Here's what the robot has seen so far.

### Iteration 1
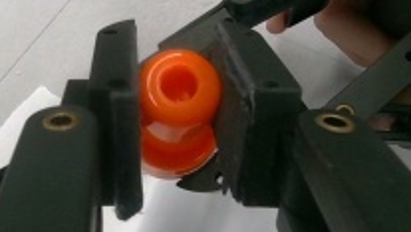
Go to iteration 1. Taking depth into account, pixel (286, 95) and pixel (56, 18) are 17.2 cm apart.
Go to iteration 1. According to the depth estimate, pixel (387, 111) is 12.4 cm from the camera.

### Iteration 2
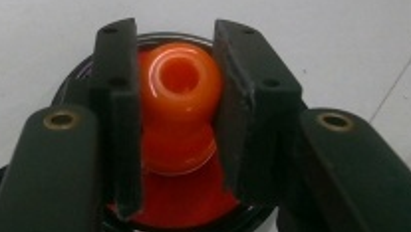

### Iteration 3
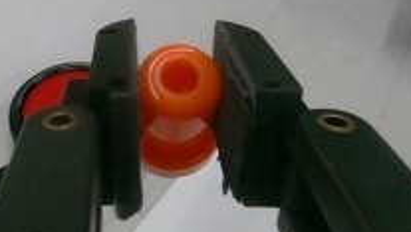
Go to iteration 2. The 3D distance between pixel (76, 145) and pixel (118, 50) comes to 2.9 cm.
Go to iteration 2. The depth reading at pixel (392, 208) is 5.9 cm.
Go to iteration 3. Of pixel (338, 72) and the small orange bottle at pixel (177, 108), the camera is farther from pixel (338, 72).
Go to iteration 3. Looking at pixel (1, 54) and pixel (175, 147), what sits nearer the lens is pixel (175, 147).
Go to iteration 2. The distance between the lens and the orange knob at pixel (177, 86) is 10.2 cm.
